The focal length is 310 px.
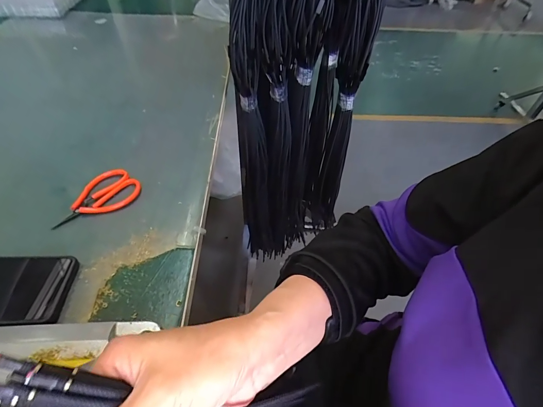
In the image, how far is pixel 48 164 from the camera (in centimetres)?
48.6

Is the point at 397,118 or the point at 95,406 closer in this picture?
the point at 95,406

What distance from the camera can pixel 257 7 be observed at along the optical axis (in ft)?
1.670

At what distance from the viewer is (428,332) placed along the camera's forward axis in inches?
7.81

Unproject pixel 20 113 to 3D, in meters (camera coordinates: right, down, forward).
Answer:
(-0.437, -0.157, 0.541)

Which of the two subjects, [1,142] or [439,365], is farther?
[1,142]

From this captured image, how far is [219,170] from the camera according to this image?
136.1 centimetres

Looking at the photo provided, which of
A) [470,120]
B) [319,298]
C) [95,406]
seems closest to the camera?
[95,406]

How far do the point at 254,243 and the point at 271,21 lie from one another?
620mm

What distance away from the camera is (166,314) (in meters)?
0.327

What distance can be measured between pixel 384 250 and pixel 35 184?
0.487 m

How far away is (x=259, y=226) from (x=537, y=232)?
75.5 cm

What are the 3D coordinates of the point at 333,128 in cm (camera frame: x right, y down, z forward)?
(14.3, -17.3, 71.5)

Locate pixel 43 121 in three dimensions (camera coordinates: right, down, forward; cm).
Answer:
(-39.2, -14.0, 53.5)

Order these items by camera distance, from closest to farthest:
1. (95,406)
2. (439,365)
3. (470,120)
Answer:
(95,406) → (439,365) → (470,120)

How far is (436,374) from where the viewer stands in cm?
18.8

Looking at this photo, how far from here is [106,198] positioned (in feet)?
1.404

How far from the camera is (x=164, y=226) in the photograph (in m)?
0.402

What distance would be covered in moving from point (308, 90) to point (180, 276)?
430mm

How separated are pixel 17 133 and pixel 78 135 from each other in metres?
0.099

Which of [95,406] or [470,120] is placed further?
[470,120]

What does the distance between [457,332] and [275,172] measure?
615mm

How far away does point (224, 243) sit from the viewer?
134.8 centimetres
